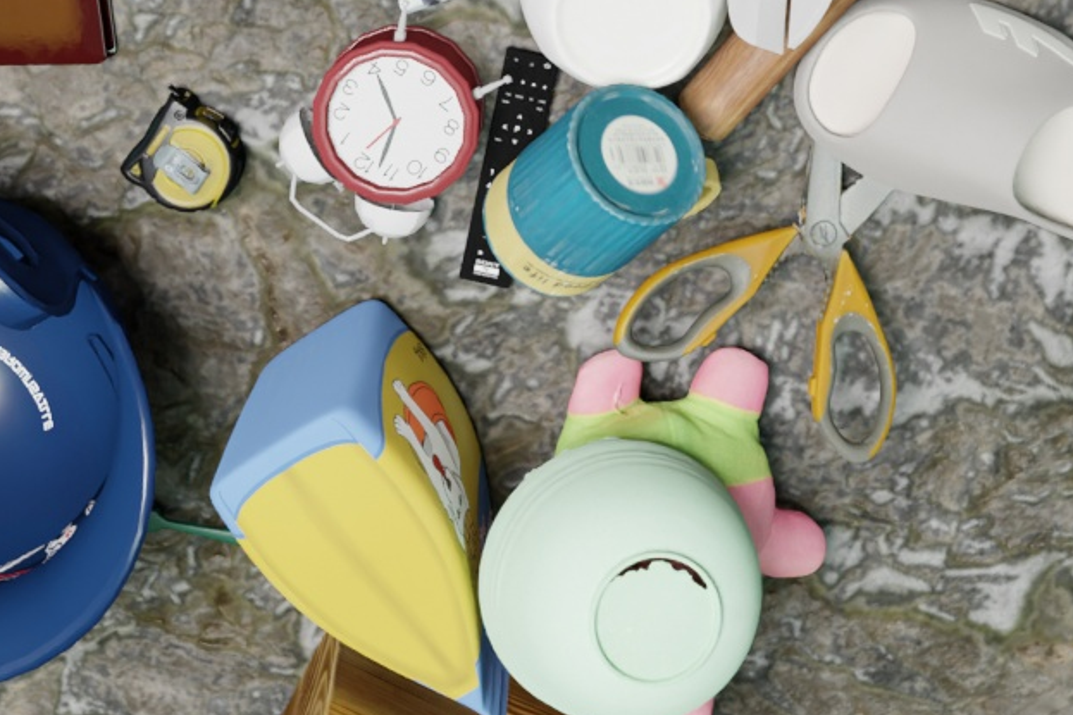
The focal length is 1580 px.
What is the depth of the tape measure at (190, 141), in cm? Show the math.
Edges: (220, 111), (159, 204)
Physical span across the line of sight ~ 6.3 cm
Span in the image = sqrt((220 - 159)**2 + (204 - 111)**2) = 111 px
Distance from the camera = focal length * physical span / span in the image = 1580 * 6.3 / 111 = 89.7 cm
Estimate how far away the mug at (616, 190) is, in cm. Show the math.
Edges: (496, 258), (688, 118)
Physical span across the line of sight ~ 12.5 cm
Span in the image = sqrt((688 - 496)**2 + (258 - 118)**2) = 238 px
Distance from the camera = focal length * physical span / span in the image = 1580 * 12.5 / 238 = 83.0 cm
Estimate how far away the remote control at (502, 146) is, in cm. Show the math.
Edges: (536, 50), (481, 282)
Physical span across the line of sight ~ 13.5 cm
Span in the image = sqrt((536 - 481)**2 + (282 - 50)**2) = 238 px
Distance from the camera = focal length * physical span / span in the image = 1580 * 13.5 / 238 = 89.6 cm
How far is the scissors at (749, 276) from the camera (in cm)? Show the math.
Edges: (622, 305), (889, 428)
Physical span across the line of sight ~ 16.2 cm
Span in the image = sqrt((889 - 622)**2 + (428 - 305)**2) = 294 px
Distance from the camera = focal length * physical span / span in the image = 1580 * 16.2 / 294 = 87.1 cm
